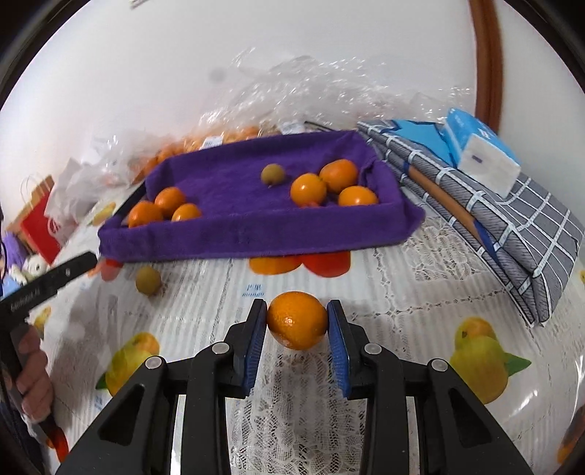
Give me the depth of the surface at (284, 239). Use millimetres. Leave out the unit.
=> 176
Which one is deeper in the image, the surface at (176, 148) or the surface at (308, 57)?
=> surface at (176, 148)
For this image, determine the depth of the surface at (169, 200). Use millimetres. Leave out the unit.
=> 231
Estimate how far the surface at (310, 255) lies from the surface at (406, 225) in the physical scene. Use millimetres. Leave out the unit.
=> 84
